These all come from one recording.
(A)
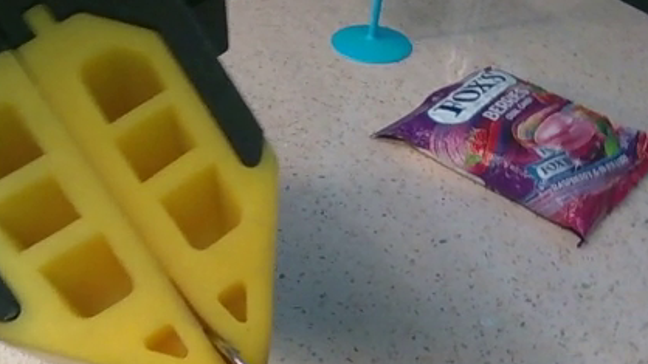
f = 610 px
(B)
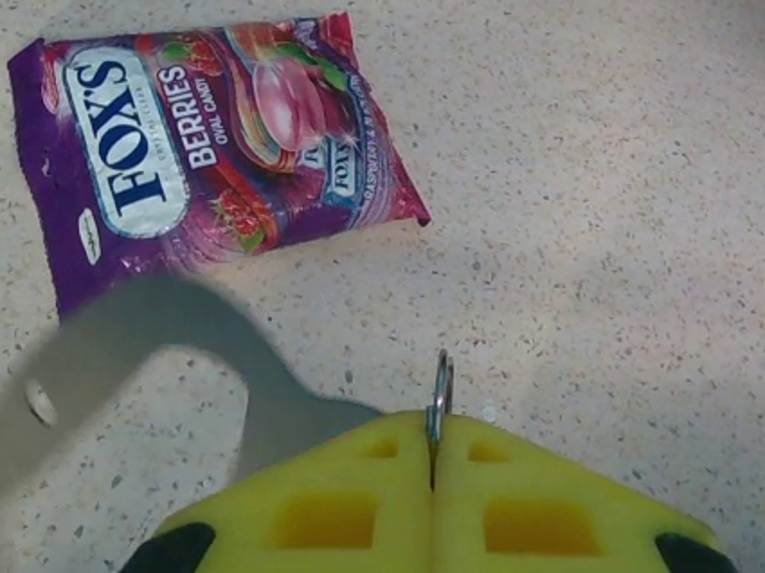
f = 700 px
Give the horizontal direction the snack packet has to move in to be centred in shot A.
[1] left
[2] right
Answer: [1] left
